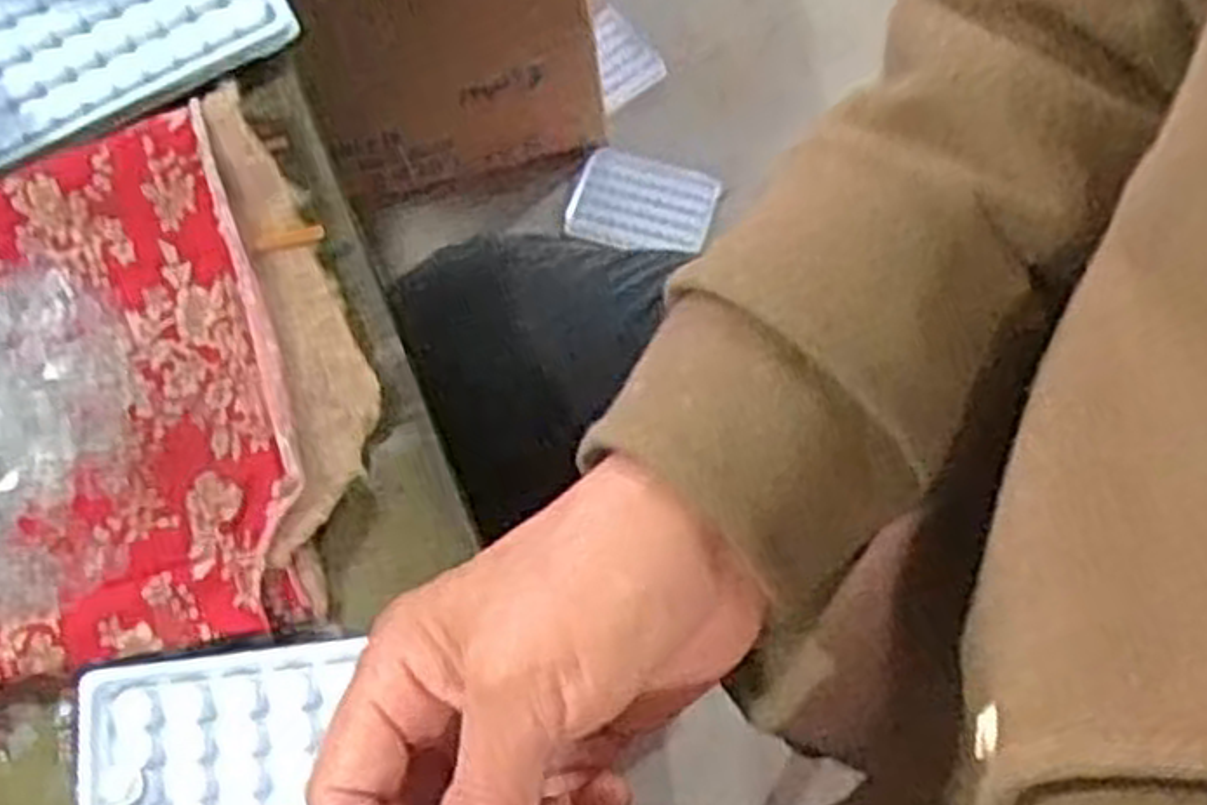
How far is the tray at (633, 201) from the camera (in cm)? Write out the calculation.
Edges: (572, 189), (712, 224)
Physical span ≈ 13.8 cm
Span in the image = √((712 - 572)² + (224 - 189)²) = 144 px
Focal length ≈ 1260 px
Depth = focal length × physical span / span in the image = 1260 × 13.8 / 144 = 120.8 cm
